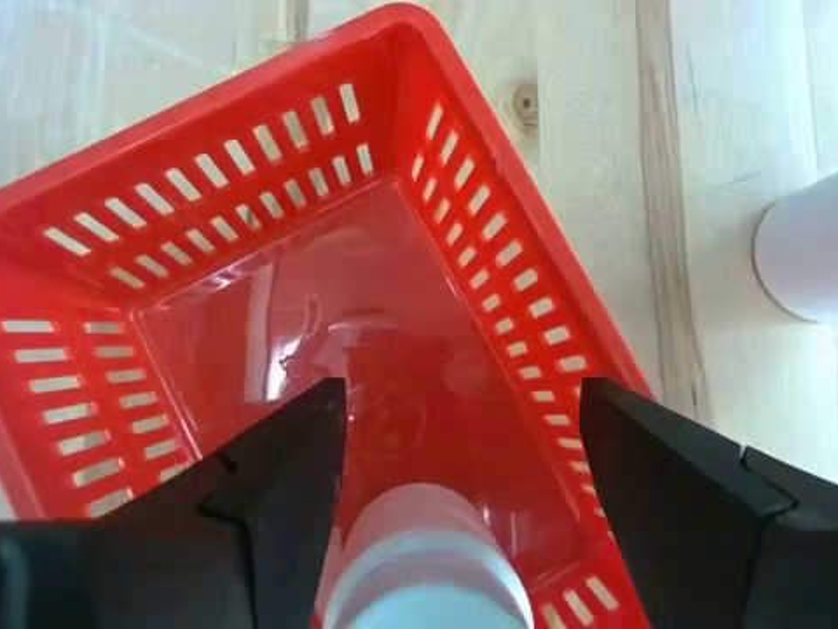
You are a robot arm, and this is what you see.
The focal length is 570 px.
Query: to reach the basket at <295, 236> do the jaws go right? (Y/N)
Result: N
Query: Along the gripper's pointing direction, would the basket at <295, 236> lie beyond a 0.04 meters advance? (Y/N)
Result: Y
